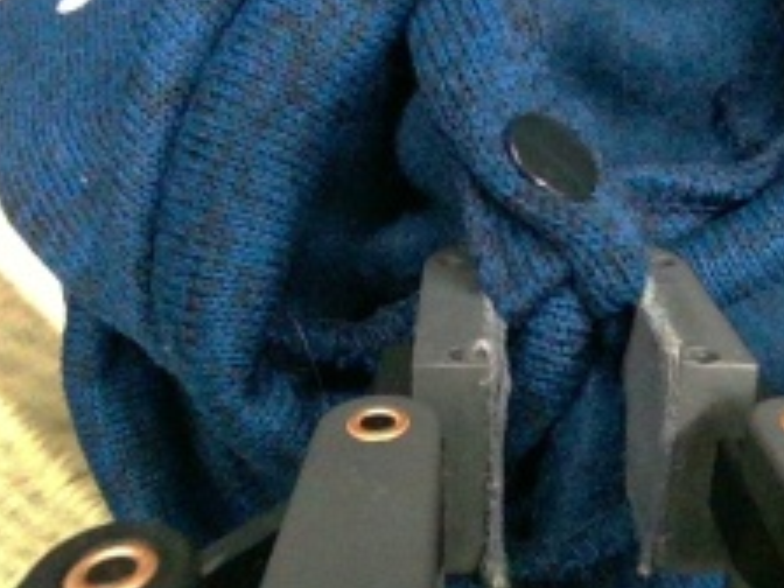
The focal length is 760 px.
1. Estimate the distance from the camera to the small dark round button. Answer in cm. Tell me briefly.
Looks like 9.0 cm.
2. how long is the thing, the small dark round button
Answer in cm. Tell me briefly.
It comes to about 1.2 cm.
